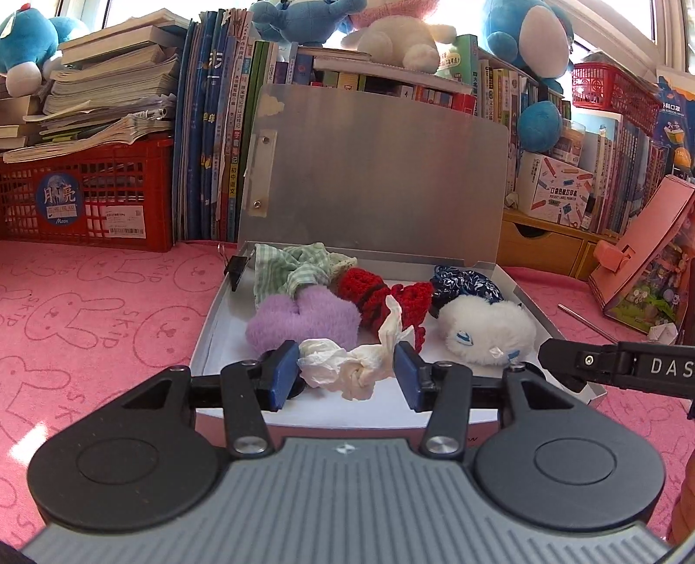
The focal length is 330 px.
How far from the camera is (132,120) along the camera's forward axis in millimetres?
219

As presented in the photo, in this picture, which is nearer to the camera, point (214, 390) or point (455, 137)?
point (214, 390)

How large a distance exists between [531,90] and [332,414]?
0.52 m

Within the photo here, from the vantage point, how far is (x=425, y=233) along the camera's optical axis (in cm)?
37.6

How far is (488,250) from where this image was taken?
380 millimetres

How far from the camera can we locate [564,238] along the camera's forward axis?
0.43 metres

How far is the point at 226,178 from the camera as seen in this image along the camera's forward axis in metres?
0.35

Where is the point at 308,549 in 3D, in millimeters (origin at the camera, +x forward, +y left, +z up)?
(35, 6, -41)

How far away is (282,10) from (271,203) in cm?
26.8

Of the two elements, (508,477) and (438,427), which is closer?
(508,477)

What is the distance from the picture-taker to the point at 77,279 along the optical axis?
0.26 m

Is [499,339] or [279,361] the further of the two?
[499,339]

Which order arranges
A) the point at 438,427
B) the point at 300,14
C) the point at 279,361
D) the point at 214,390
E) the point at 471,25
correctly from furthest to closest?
the point at 471,25 → the point at 300,14 → the point at 279,361 → the point at 214,390 → the point at 438,427

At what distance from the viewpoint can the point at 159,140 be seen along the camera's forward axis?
0.29 m

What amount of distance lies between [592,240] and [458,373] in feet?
1.67

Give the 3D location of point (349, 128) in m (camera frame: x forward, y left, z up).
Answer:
(0.348, -0.003, 0.166)

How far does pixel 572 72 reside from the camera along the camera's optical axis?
439 mm

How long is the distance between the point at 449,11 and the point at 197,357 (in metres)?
0.57

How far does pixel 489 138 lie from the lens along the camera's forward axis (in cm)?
35.9

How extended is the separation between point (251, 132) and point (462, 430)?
35.5 cm

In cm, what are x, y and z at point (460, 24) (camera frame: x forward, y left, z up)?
(37.6, -17.7, 39.0)

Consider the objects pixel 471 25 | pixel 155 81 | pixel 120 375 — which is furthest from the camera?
pixel 471 25

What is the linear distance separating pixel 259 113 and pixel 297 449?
1.172 ft
